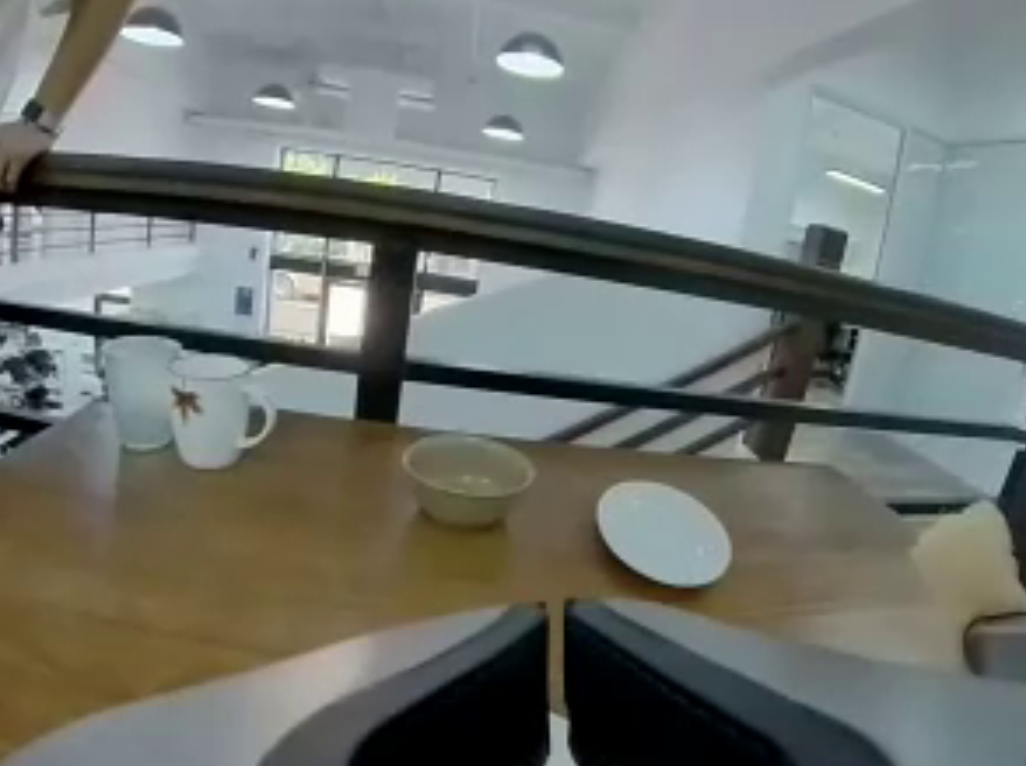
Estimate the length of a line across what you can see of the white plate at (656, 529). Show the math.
Real size: about 13.3 cm
Opposite edges: (599, 501), (727, 565)
Size in pixels = sqrt((727 - 599)^2 + (565 - 501)^2) = 143 px
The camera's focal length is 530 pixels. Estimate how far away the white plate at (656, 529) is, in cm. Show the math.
Distance = focal length * real size / size in pixels = 530 * 13.3 / 143 = 49.3 cm
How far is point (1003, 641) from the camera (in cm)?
14.1
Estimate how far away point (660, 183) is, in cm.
385.9
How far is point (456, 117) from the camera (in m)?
4.572
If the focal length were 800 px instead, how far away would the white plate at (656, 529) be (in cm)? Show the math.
Distance = focal length * real size / size in pixels = 800 * 13.3 / 143 = 74.4 cm
